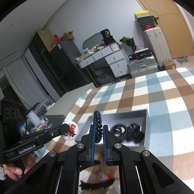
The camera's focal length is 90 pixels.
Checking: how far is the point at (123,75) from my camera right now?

The distance between the lens and the point at (123,75) is 1.69 metres.

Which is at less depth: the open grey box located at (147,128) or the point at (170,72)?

Depth-wise, of the open grey box located at (147,128) and the point at (170,72), the nearer is the open grey box located at (147,128).

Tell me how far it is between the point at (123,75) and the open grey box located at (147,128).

A string stretched from the point at (123,75) to the open grey box located at (147,128) would measure 1.66 metres.

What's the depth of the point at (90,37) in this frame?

The z-distance from the camera to the point at (90,37) is 1.80 metres.

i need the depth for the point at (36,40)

The distance from the camera to the point at (36,40) is 1.87 metres.

